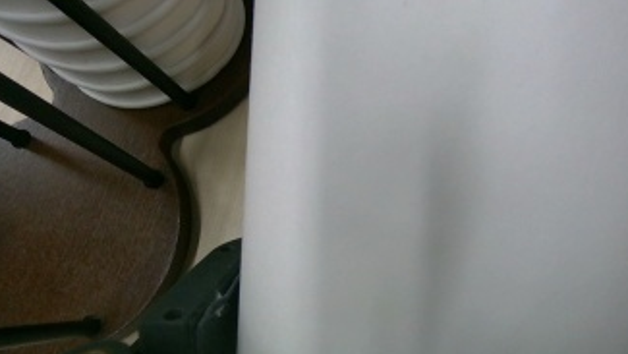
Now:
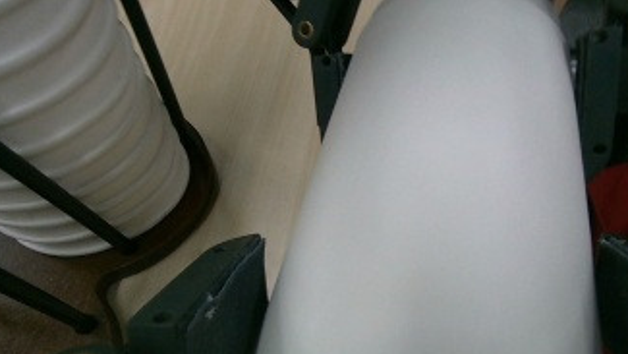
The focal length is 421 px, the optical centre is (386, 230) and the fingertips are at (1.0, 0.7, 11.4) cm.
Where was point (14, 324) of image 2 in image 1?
[89, 174]
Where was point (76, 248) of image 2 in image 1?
[135, 99]
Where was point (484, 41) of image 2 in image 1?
out of view
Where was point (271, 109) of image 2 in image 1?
out of view
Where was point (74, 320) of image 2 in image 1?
[142, 174]
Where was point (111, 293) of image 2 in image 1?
[174, 149]
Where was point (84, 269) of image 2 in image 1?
[146, 123]
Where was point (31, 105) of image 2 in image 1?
out of view
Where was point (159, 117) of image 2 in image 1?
out of view
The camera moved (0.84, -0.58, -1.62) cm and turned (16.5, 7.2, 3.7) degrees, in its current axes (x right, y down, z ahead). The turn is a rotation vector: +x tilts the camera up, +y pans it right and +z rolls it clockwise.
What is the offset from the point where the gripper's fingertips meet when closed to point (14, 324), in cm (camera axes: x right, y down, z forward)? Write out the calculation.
In image 1: (89, 174)
Lens distortion: small
With the camera's turn undone = (89, 174) rotated by (-16.5, -7.2, -3.7) degrees = (-2, 320)
Disparity in x = -2 - 14 = -16 px
Pixels from centre = -2 - 386 = -388 px
Depth = (focal length × move right - pixels from centre × move ahead) / disparity = (421 × 0.84 - (-388) × (-1.62)) / (-16) = (353.64 - 628.56) / (-16) = -274.92 / (-16) = 17.2 cm
Right of the camera ≈ -15.4 cm
Down from the camera ≈ 3.9 cm
Offset = (right, down, depth) - fingertips = (-15.4, 3.9, 17.2) - (1.0, 0.7, 11.4) = (-16.4, 3.2, 5.8) cm
Would closing now pinch that exact spot? no
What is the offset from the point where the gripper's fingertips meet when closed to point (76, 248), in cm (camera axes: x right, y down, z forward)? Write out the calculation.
In image 1: (135, 99)
Lens distortion: small, but the shift is too small to rely on once the turn is undone
Estimated depth ≈ 18.6 cm
Right of the camera ≈ -13.9 cm
Down from the camera ≈ 0.8 cm
Offset = (right, down, depth) - fingertips = (-13.9, 0.8, 18.6) - (1.0, 0.7, 11.4) = (-14.9, 0.1, 7.2) cm
Would closing now pinch that exact spot? no
